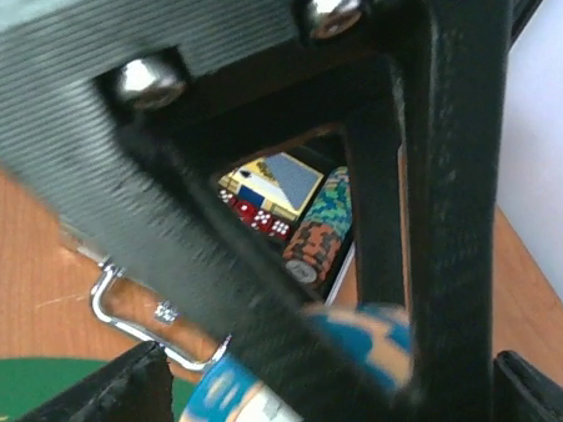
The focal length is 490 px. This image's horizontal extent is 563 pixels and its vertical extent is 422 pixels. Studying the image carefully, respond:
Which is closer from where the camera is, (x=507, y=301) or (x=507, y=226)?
(x=507, y=301)

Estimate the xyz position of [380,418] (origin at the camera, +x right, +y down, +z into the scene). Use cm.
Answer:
(1.3, 2.8, 6.5)

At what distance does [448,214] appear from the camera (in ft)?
0.195

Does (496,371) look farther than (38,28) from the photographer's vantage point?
Yes

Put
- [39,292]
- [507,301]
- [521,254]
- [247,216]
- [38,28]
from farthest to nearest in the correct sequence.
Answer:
1. [521,254]
2. [507,301]
3. [247,216]
4. [39,292]
5. [38,28]

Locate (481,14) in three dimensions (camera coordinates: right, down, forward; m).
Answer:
(0.023, -0.023, 0.053)

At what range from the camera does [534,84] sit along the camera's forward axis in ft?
1.718

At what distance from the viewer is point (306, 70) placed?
63mm

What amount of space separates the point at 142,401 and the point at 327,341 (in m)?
0.035

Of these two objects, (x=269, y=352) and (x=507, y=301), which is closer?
(x=269, y=352)

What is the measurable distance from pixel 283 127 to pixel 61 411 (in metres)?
0.061

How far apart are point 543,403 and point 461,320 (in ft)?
0.059

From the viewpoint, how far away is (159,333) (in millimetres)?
354

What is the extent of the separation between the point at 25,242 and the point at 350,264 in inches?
9.73

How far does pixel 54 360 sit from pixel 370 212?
295 mm

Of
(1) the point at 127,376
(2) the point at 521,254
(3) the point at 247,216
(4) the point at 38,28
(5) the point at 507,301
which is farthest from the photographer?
(2) the point at 521,254

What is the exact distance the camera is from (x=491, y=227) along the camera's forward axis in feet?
0.199

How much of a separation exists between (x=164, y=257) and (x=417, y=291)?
33 mm

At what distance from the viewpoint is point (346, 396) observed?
0.209 ft

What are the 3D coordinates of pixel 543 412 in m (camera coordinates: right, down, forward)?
(0.036, 0.027, 0.064)

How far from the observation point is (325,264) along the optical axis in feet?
1.267

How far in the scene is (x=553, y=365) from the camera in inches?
17.04

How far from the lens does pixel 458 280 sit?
6.2 cm
